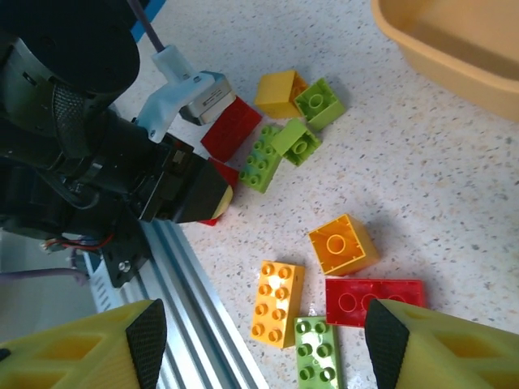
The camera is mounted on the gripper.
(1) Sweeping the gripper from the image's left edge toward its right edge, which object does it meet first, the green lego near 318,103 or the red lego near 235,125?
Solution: the red lego
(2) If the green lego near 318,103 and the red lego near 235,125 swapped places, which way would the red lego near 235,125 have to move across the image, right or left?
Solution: right
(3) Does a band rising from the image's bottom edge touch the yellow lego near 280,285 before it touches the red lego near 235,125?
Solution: yes
